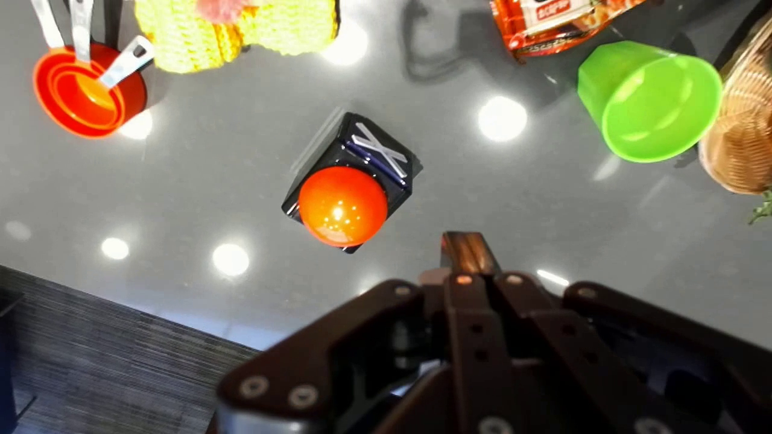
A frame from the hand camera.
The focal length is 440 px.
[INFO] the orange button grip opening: 0.086 m
